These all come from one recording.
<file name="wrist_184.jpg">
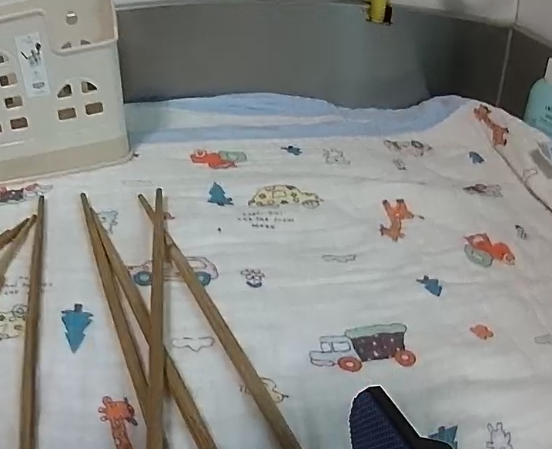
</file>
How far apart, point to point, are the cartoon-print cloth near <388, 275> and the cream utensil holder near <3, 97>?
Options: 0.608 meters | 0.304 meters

0.304 meters

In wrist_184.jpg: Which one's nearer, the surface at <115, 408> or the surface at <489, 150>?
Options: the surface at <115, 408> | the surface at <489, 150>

the surface at <115, 408>

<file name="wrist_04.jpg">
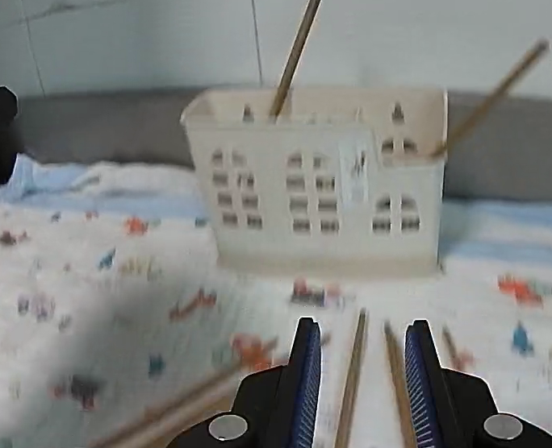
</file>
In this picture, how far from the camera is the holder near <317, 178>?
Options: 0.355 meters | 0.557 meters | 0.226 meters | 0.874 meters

0.355 meters

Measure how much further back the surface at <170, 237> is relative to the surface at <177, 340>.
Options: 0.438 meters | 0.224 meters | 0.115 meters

0.115 meters

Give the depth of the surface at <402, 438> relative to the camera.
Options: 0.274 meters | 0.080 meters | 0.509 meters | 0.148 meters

0.274 meters

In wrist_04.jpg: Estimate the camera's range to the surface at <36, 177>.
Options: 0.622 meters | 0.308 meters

0.622 meters

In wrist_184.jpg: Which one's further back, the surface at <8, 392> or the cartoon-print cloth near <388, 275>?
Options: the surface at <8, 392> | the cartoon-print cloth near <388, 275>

the cartoon-print cloth near <388, 275>

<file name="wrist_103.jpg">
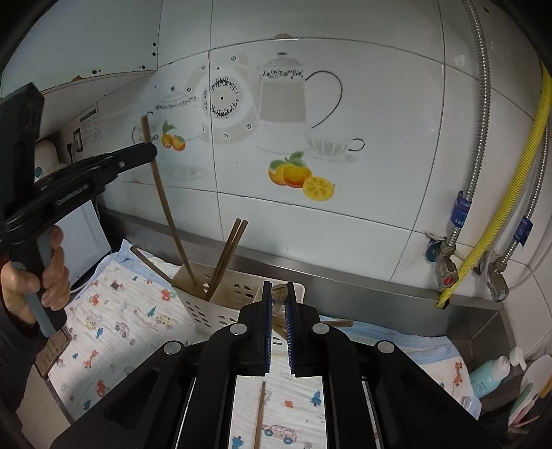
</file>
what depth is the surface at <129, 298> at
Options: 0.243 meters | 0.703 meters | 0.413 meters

0.413 meters

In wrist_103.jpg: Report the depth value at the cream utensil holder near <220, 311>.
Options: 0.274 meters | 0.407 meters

0.274 meters

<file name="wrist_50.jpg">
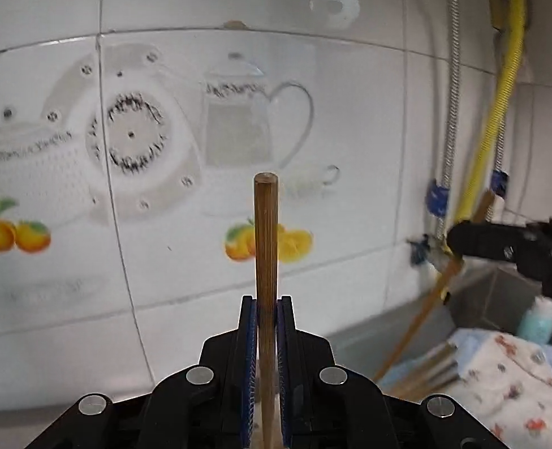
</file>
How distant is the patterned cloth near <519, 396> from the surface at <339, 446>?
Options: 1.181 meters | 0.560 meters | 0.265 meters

0.560 meters

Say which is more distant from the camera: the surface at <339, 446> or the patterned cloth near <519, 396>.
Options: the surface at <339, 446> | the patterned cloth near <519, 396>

the patterned cloth near <519, 396>

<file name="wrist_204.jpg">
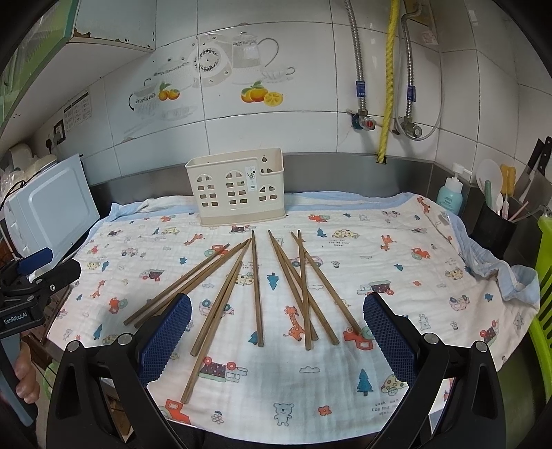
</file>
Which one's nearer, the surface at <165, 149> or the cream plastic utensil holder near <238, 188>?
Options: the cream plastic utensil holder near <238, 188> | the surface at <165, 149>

the cream plastic utensil holder near <238, 188>

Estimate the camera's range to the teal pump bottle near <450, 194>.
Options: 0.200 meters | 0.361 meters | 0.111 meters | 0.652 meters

0.361 meters

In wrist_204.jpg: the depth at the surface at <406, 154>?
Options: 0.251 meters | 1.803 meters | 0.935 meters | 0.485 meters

0.485 meters

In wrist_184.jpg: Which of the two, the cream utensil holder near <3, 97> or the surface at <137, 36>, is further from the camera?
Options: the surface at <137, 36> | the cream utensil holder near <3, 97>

the surface at <137, 36>

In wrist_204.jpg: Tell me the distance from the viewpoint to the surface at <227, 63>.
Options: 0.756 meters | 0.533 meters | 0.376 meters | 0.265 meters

0.376 meters

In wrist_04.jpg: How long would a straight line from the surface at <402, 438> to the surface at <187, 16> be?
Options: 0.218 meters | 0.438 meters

0.438 meters

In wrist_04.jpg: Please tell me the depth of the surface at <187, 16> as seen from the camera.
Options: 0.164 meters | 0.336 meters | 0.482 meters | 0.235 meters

0.482 meters

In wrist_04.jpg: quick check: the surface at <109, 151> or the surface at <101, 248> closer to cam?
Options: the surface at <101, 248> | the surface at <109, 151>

the surface at <101, 248>

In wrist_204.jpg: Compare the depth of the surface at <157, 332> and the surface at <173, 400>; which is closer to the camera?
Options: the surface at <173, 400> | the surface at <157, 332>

the surface at <157, 332>

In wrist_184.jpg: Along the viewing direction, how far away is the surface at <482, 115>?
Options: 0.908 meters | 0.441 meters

0.441 meters

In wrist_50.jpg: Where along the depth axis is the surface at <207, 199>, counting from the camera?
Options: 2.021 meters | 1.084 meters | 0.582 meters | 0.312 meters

0.312 meters

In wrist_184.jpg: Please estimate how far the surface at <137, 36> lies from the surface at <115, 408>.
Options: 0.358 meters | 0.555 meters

0.358 meters

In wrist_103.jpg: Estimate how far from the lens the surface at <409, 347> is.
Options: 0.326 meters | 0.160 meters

0.326 meters

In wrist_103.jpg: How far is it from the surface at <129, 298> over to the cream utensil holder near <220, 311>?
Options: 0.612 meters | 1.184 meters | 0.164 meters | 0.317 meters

0.317 meters

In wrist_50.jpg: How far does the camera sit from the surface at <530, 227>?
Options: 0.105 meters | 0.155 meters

0.155 meters

